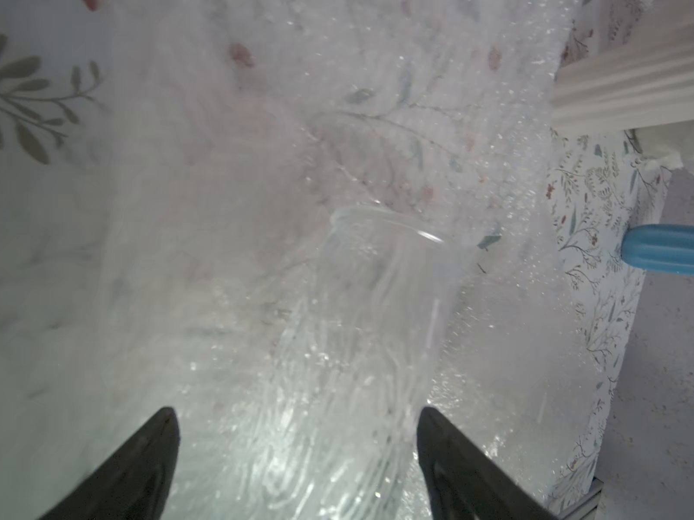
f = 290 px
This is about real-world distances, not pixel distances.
The point at (x=629, y=271) and the point at (x=300, y=303) are 53.8 cm apart.
The depth of the point at (x=361, y=343) is 18.6 cm.
The Euclidean distance from the point at (x=361, y=343) to the point at (x=231, y=298) measures 8.7 cm.
The distance separating the point at (x=130, y=90) and the point at (x=597, y=208) is roughly 46.0 cm.
